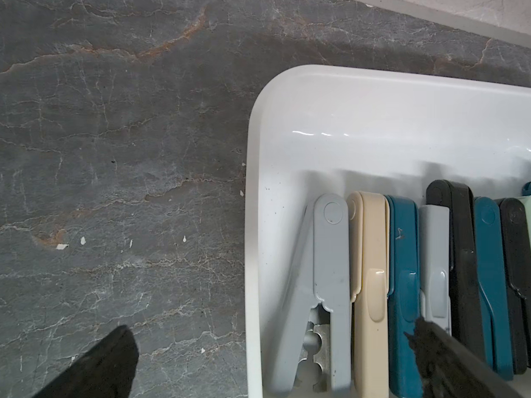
From the lens, the white storage box at (349, 129) is about 0.268 m away.
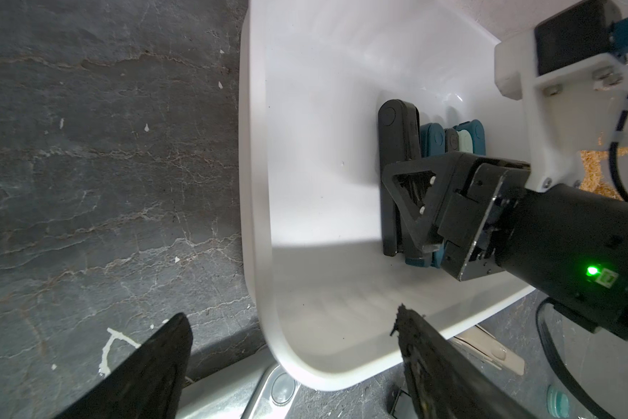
From the lens, the white storage box at (340, 49) is about 0.223 m away.
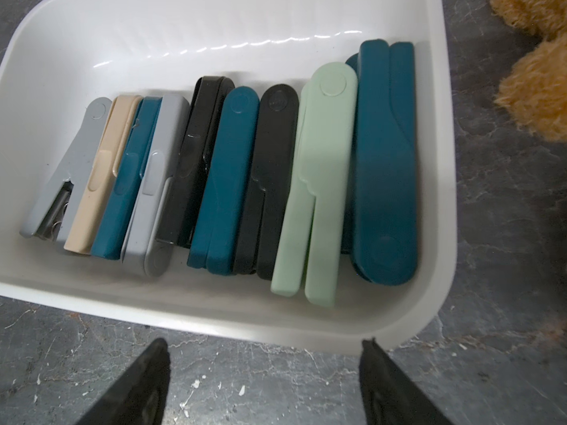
From the lens, the storage box at (253, 21) is about 0.237 m away.
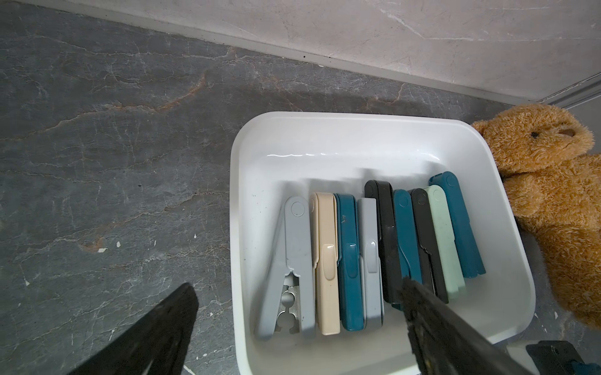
From the lens, the brown teddy bear at (539, 142) is about 0.314 m away.
